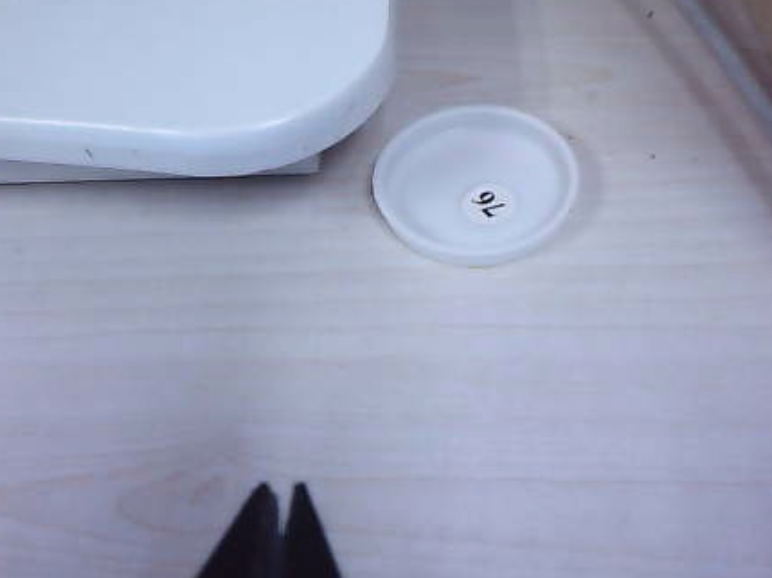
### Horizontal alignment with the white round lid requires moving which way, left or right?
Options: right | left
right

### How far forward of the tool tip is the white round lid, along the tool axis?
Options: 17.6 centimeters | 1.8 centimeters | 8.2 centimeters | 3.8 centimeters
17.6 centimeters

